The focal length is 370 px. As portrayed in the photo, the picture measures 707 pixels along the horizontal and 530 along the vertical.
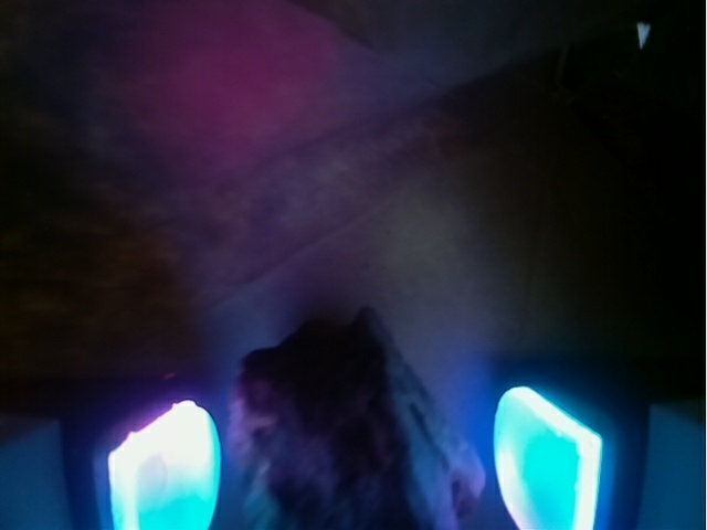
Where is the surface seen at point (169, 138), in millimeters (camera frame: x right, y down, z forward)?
(-46, -36, 99)

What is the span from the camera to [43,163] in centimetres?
9.4

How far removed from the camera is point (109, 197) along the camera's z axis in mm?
97

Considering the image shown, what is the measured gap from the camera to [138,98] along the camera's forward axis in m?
0.097

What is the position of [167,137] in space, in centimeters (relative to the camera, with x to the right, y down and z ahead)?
(-4.7, -3.7, 9.9)

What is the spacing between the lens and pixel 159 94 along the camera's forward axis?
9.7cm

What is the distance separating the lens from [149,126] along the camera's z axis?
0.098 metres

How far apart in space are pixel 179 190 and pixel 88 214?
0.025 m

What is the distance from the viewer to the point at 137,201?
0.322 feet

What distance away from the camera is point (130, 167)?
98mm

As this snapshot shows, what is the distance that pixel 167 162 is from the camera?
0.325ft

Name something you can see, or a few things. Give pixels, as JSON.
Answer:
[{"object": "rock", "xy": [348, 432]}]

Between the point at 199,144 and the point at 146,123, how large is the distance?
0.052 feet

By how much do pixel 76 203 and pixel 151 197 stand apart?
2.1 centimetres
